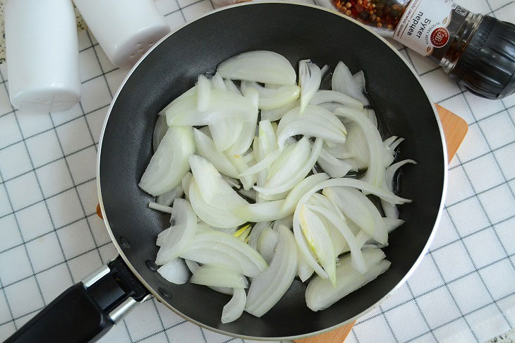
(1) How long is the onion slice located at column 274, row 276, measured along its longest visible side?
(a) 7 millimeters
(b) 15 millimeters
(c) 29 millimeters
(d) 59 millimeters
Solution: (d) 59 millimeters
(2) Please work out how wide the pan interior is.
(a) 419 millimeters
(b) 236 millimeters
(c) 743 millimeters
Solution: (b) 236 millimeters
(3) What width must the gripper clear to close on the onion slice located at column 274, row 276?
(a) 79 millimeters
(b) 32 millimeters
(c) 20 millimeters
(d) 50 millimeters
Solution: (c) 20 millimeters
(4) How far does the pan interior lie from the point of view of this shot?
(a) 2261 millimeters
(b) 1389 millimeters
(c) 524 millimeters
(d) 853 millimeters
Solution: (c) 524 millimeters
